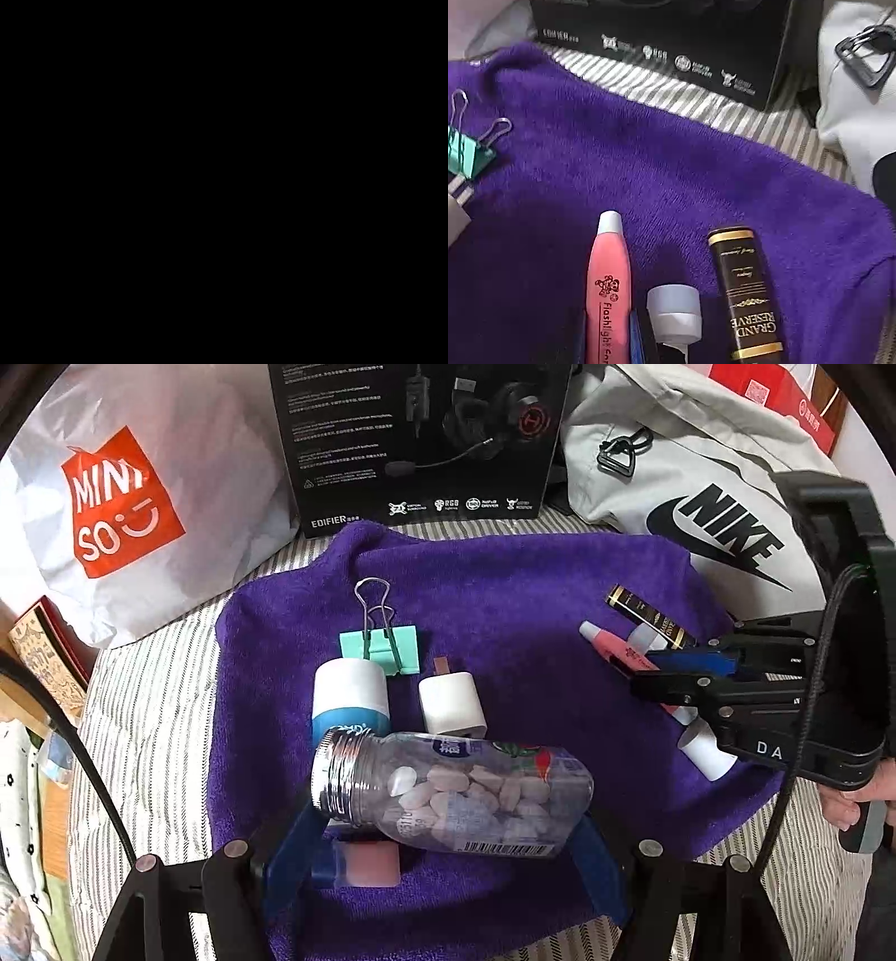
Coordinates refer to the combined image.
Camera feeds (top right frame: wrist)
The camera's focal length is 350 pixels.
What's the spatial distance between the small white cap at (675, 307) and the pink pen at (607, 298)?
(A) 1 centimeter
(B) 3 centimeters
Answer: (B) 3 centimeters
What depth does the camera see the pink pen at (607, 298) at?
(A) 12 centimeters
(B) 5 centimeters
Answer: (A) 12 centimeters
what depth is the small white cap at (675, 307) at
(A) 3 centimeters
(B) 6 centimeters
(C) 2 centimeters
(D) 13 centimeters
Answer: (D) 13 centimeters
